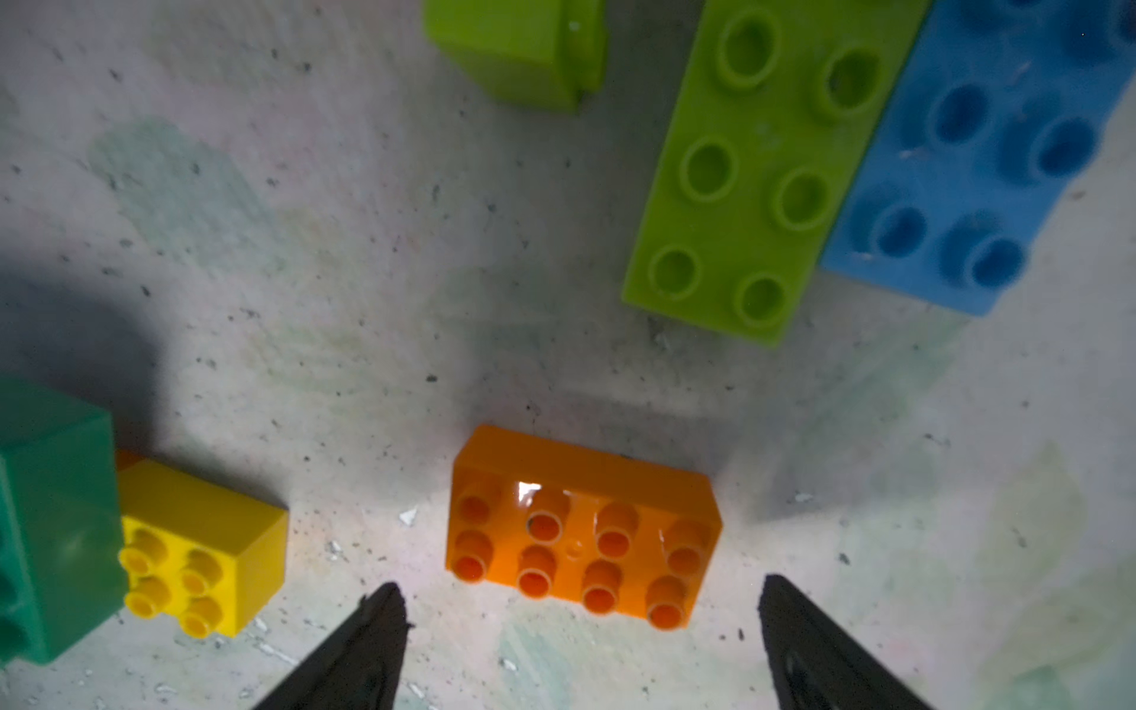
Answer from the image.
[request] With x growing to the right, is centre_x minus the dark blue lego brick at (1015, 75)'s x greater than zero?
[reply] No.
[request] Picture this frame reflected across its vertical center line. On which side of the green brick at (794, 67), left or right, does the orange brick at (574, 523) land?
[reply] Right.
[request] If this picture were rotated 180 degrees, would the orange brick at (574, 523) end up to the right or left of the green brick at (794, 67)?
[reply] Right.
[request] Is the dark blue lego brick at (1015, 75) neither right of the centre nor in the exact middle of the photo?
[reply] No.
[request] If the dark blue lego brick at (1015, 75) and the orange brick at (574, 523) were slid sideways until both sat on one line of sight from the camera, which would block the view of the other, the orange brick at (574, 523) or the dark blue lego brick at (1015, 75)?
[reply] The dark blue lego brick.
